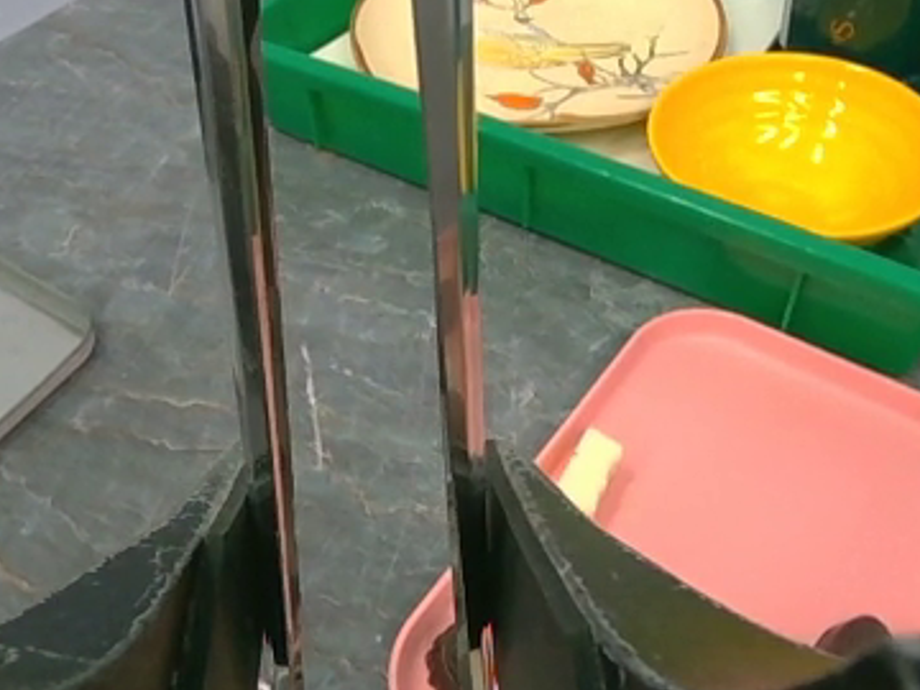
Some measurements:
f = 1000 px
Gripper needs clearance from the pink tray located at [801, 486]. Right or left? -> left
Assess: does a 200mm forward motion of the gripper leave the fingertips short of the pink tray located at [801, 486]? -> no
